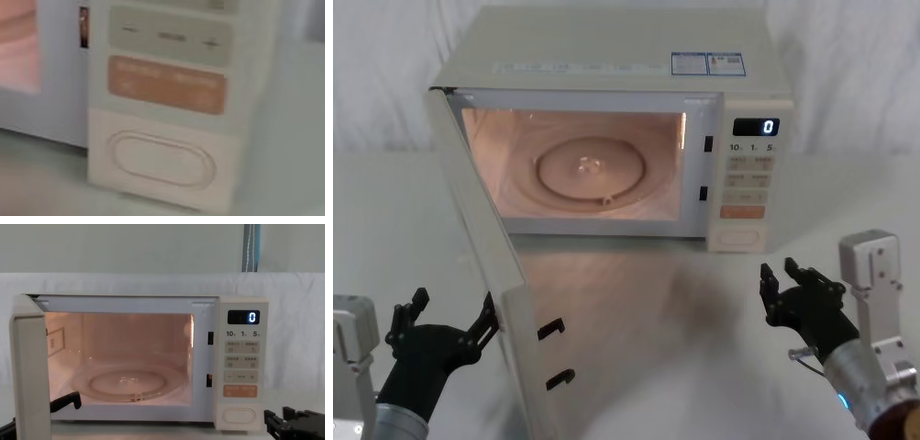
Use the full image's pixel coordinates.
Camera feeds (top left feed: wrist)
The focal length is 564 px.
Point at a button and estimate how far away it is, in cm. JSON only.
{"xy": [166, 159], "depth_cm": 29.5}
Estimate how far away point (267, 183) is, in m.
0.346
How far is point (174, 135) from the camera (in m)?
0.286
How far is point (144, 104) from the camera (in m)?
0.282
